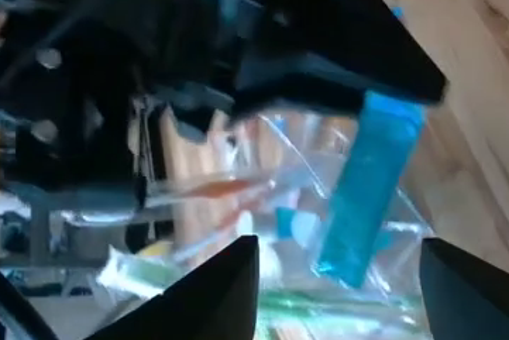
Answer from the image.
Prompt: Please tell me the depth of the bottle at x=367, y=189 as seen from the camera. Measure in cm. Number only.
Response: 16.0

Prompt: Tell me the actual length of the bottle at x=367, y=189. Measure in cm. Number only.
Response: 6.7

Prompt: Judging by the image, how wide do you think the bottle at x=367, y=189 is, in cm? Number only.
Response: 2.0

